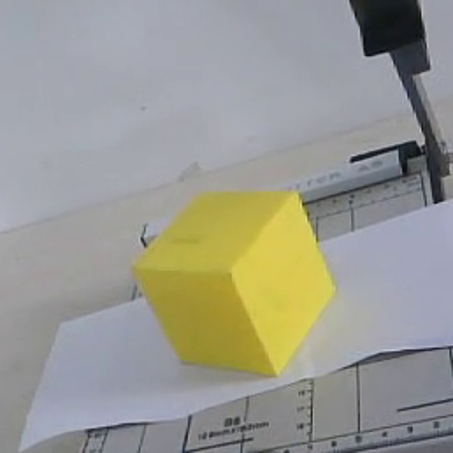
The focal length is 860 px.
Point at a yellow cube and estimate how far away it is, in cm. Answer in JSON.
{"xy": [234, 278], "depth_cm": 35.6}
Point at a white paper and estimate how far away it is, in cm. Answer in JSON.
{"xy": [439, 276], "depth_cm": 39.6}
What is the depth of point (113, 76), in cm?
63.9
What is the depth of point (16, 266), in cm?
67.8
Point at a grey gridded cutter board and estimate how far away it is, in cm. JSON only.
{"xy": [378, 434], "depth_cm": 33.4}
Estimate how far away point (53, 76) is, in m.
0.65
